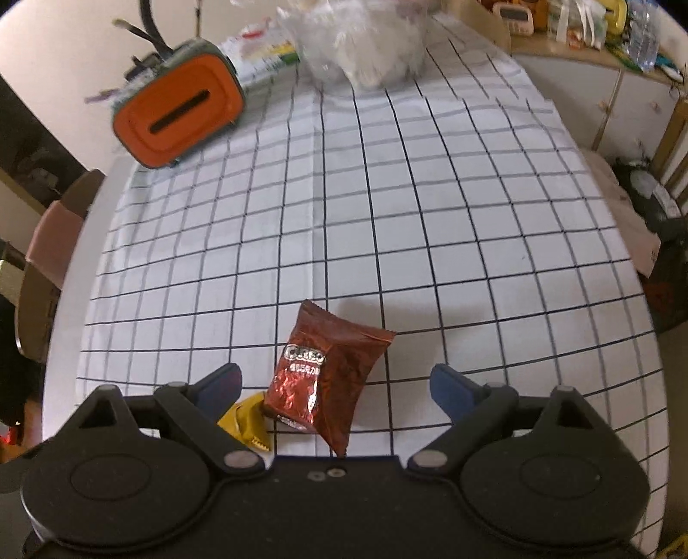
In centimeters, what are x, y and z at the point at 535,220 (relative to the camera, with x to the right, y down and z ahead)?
(19.1, -7.0, 26.2)

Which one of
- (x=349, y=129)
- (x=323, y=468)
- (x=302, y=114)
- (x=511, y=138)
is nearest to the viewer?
(x=323, y=468)

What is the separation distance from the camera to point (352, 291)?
0.914 ft

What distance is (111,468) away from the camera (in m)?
0.044

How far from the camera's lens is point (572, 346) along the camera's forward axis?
8.34 inches

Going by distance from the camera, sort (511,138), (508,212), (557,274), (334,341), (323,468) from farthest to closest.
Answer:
(511,138) → (508,212) → (557,274) → (334,341) → (323,468)

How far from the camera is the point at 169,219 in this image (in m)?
0.379

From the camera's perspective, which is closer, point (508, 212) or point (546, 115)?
point (508, 212)

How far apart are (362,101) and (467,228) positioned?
0.813ft

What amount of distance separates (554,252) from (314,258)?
230 mm

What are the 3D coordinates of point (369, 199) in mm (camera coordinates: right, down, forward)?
(32, -95, 314)

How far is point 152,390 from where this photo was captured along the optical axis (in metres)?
0.285

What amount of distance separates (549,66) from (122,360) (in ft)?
2.619

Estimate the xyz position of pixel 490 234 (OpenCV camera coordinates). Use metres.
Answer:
(0.141, -0.054, 0.268)

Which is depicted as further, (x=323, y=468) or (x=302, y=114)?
(x=302, y=114)

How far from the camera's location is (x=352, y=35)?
307 mm

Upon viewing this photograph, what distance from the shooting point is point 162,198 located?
404 mm

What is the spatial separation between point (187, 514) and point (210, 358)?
0.871ft

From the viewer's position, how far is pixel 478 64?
37.9cm

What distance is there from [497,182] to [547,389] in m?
0.207

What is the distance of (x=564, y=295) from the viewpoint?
229 mm

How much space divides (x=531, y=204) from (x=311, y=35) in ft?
1.146
